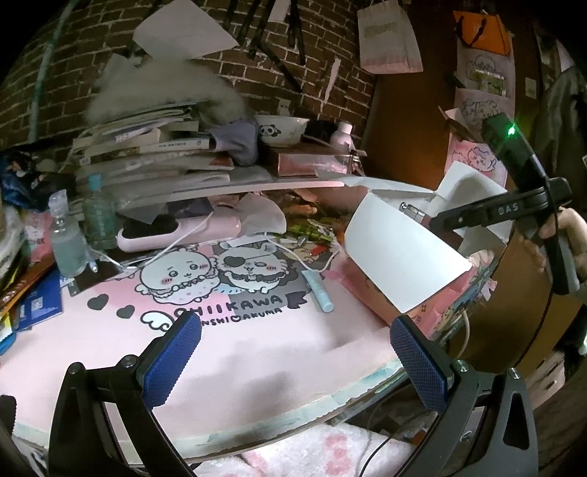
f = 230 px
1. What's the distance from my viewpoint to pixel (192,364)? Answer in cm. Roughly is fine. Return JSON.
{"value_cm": 16}
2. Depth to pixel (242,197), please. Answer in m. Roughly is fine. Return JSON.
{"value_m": 0.43}
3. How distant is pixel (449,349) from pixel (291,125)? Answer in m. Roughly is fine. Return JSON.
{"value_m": 0.55}
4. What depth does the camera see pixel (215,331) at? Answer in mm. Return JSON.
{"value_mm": 200}
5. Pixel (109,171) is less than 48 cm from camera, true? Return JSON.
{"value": true}
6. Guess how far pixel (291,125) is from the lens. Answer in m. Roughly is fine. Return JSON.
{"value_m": 0.37}
